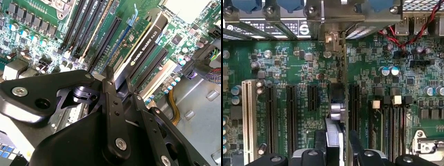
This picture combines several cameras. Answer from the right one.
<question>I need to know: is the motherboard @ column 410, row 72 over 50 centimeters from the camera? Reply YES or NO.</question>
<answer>NO</answer>
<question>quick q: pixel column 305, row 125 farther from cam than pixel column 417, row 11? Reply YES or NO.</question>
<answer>YES</answer>
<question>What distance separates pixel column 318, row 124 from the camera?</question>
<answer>22.3 centimeters</answer>
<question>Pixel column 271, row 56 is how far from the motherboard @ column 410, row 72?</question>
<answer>13.8 centimeters</answer>
